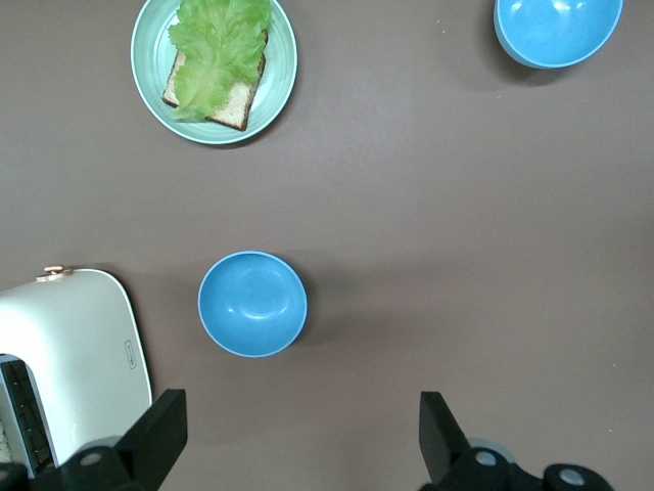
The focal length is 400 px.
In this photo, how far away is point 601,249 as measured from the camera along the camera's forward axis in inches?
20.35

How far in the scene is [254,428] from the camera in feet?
1.866

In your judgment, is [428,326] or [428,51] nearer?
[428,51]

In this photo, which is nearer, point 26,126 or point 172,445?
point 172,445

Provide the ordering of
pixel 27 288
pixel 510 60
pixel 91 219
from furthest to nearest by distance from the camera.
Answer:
pixel 91 219
pixel 510 60
pixel 27 288

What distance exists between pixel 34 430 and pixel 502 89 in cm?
68.9

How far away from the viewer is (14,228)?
1.739 feet

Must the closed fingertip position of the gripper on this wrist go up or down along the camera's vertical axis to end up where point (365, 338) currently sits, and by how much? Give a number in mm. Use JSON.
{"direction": "down", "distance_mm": 58}

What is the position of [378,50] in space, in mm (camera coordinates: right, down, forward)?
(60, -246, 486)

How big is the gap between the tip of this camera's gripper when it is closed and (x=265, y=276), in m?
0.361

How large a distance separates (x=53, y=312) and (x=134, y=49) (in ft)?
1.045

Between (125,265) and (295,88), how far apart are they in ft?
1.073

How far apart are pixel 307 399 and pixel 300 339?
90mm

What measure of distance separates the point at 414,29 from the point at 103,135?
0.416 m

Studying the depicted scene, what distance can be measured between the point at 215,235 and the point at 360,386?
288mm

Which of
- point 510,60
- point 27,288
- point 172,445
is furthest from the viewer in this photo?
point 510,60

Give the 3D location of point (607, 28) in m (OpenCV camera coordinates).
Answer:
(0.304, -0.243, 0.432)

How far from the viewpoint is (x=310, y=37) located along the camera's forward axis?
486mm

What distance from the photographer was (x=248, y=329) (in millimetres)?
517

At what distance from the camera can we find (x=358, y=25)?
0.482 metres

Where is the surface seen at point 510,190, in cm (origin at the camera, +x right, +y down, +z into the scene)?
(23.2, -7.6, 50.8)

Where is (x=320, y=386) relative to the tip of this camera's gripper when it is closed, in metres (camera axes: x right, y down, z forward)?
(-0.003, 0.129, 0.392)

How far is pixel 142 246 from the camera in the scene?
0.530 meters

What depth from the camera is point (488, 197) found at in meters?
0.510

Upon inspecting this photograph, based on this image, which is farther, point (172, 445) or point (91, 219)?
point (91, 219)

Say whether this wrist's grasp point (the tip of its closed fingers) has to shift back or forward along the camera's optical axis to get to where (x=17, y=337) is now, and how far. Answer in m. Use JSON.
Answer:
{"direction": "forward", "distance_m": 0.209}

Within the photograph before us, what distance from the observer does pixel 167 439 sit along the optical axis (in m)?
0.132
